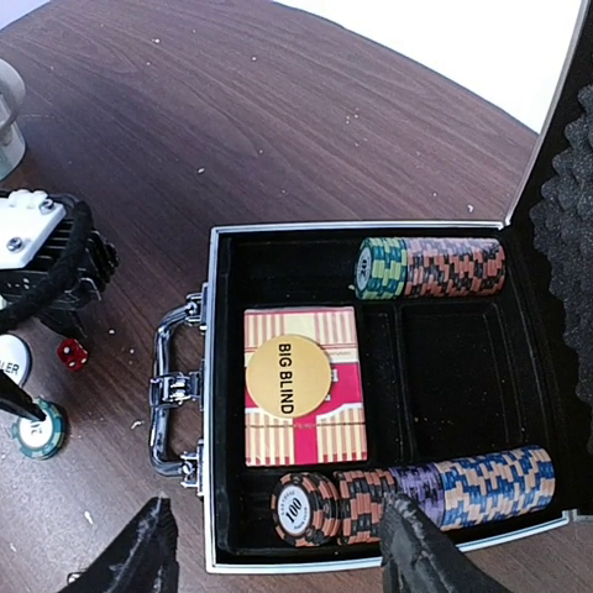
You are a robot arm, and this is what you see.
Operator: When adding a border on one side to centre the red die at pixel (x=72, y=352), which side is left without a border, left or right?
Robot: right
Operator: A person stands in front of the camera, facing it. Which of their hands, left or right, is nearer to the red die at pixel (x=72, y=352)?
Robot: right
